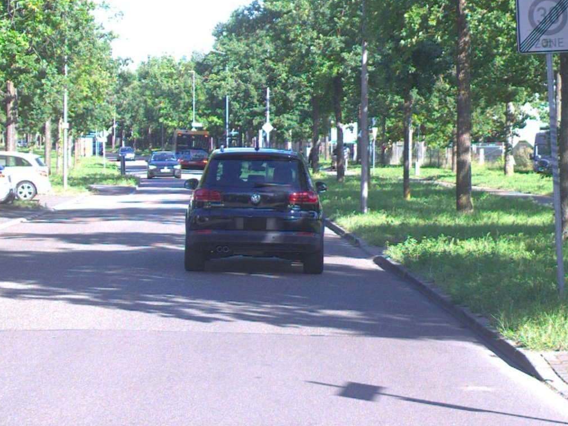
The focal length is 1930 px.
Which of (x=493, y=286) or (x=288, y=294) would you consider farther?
(x=288, y=294)

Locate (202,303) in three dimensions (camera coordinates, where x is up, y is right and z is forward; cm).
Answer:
(-95, -87, 2048)

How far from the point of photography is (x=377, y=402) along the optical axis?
498 inches

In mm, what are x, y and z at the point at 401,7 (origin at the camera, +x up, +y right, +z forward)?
(4633, 2666, 43795)

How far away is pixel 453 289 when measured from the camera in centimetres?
2170

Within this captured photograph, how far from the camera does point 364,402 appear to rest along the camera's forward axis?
12599 mm

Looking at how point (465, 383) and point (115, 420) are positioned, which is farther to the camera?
point (465, 383)

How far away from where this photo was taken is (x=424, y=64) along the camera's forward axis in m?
49.7

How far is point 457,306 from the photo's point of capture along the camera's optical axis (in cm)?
2063

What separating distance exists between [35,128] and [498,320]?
5347 centimetres

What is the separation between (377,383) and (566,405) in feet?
4.90

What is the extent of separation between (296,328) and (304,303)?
2.91m

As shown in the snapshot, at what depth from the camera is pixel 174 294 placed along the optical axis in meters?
21.3

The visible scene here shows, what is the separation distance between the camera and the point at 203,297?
69.6 feet

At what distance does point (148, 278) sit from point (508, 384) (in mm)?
10879

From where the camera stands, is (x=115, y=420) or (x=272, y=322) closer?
(x=115, y=420)

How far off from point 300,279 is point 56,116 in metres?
56.0

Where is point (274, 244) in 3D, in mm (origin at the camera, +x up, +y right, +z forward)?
(-396, -121, 24405)

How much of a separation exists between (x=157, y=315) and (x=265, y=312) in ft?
3.66

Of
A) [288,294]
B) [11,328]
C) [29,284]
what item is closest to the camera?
[11,328]

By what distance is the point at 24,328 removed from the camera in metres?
17.6

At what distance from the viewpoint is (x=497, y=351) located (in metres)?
16.2

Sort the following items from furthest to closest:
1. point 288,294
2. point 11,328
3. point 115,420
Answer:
1. point 288,294
2. point 11,328
3. point 115,420
